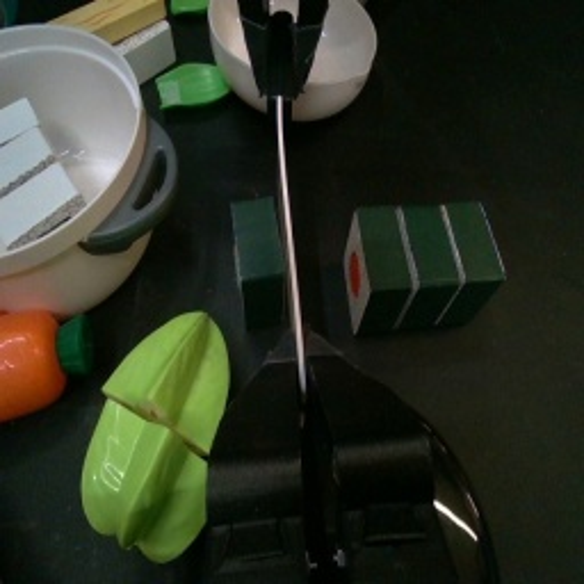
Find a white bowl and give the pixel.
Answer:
[343, 69]

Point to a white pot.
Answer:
(115, 217)

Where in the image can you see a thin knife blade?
(290, 229)

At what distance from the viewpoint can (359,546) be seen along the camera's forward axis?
0.226ft

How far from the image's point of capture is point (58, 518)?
0.494 feet

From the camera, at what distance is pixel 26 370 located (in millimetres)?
147

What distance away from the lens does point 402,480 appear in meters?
0.071

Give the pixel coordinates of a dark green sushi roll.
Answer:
(423, 268)

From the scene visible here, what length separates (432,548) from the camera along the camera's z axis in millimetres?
66

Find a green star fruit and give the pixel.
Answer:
(156, 434)

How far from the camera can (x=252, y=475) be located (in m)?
0.075

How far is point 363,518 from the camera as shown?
0.234 ft
